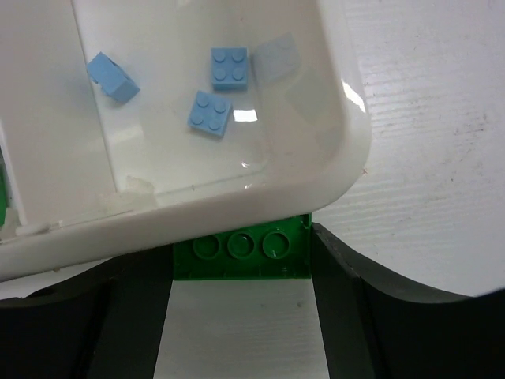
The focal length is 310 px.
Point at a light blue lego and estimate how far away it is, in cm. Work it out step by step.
Position in the image: (118, 86)
Edges: (101, 88), (122, 69)
Size in the image = √((122 − 101)² + (88 − 69)²) = 28 px
True size ≈ 1.2 cm
Distance = focal length × true size ÷ size in the image = 310 × 1.2 ÷ 28 = 13.3 cm
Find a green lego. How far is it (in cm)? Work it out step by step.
Position in the image: (271, 250)
Edges: (173, 250), (309, 246)
Size in the image = √((309 − 173)² + (250 − 246)²) = 136 px
True size ≈ 6.0 cm
Distance = focal length × true size ÷ size in the image = 310 × 6.0 ÷ 136 = 13.7 cm
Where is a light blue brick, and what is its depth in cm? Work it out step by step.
Position in the image: (211, 110)
Edges: (192, 107), (227, 119)
Size in the image = √((227 − 192)² + (119 − 107)²) = 37 px
True size ≈ 1.7 cm
Distance = focal length × true size ÷ size in the image = 310 × 1.7 ÷ 37 = 14.2 cm
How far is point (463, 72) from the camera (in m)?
0.150
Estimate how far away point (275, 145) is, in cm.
14.8
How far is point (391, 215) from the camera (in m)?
0.154
